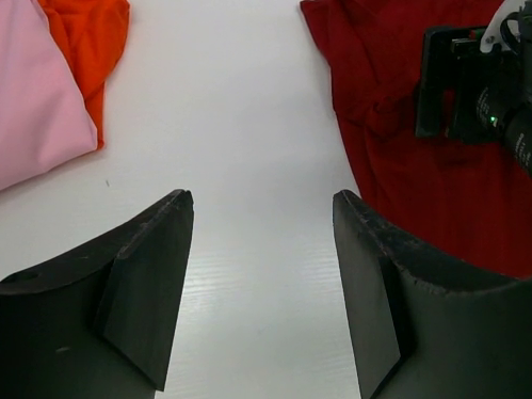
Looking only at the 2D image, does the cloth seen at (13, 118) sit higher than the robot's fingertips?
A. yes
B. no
A
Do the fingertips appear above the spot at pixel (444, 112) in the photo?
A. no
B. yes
A
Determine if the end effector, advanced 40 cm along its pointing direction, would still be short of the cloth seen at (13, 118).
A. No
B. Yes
A
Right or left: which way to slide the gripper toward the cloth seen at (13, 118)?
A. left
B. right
A
